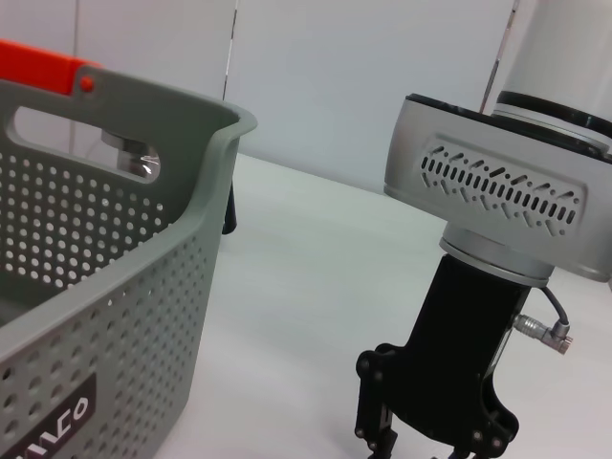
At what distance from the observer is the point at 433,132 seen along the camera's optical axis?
24.8 centimetres

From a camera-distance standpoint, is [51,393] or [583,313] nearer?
[51,393]

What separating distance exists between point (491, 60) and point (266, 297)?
482mm

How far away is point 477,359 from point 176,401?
0.17 m

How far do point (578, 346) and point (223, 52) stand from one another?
63.0 centimetres

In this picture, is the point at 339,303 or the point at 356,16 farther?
the point at 356,16

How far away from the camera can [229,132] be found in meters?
0.27

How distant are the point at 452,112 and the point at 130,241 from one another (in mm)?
230

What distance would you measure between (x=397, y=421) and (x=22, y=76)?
33.4 centimetres

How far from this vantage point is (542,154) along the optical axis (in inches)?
9.03

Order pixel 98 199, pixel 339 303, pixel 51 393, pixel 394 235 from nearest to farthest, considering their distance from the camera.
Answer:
pixel 51 393 < pixel 98 199 < pixel 339 303 < pixel 394 235

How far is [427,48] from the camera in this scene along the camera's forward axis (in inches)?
31.51

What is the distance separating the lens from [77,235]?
396 millimetres

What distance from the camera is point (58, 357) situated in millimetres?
194

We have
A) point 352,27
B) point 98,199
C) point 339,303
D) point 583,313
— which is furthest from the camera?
point 352,27

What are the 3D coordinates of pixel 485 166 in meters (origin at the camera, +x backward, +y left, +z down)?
(-0.241, -0.076, -0.027)

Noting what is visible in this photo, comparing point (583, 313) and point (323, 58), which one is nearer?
point (583, 313)

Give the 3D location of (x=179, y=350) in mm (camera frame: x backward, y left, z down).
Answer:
(-311, 64, 62)

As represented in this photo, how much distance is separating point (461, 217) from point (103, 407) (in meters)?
0.17

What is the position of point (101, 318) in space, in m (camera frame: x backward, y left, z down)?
(-0.213, 0.072, 0.031)

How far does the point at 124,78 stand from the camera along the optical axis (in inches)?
13.81

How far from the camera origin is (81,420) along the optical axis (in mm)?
223

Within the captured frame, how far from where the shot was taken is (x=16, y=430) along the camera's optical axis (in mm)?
185
